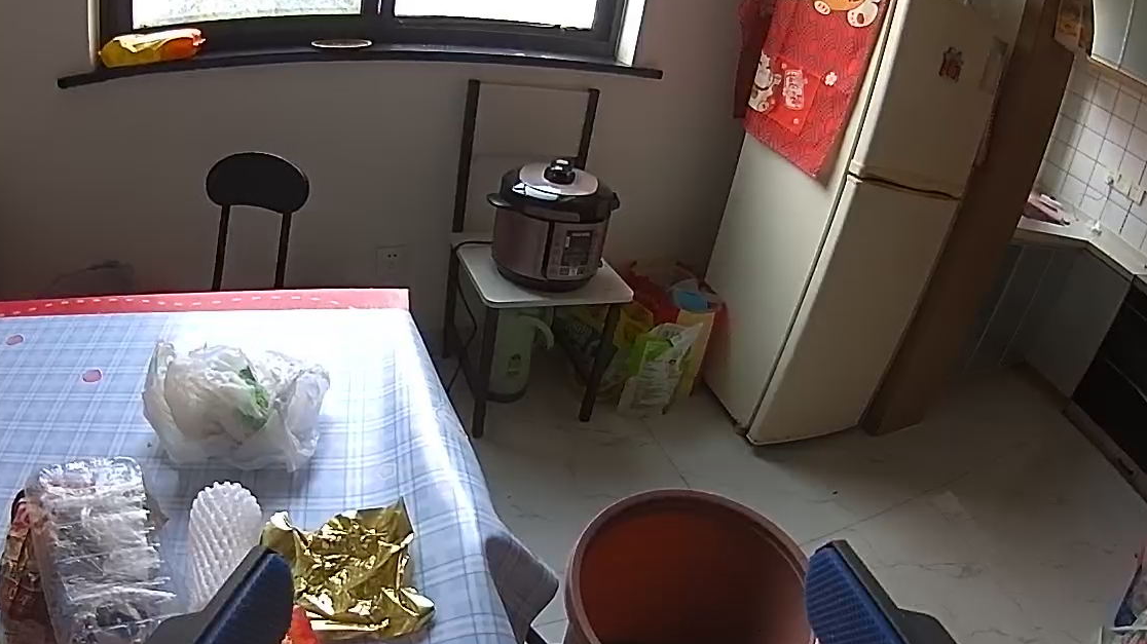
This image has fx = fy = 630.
The distance from the black stool @ x=260, y=196 to the rice cooker @ x=555, y=224 is 2.1 feet.
The span of the rice cooker from edge to edge is 0.9 feet.
Comparing the fridge and the black stool, the more distant object is the fridge.
When the brown bucket and the rice cooker are compared by distance to the camera, the closer is the brown bucket.
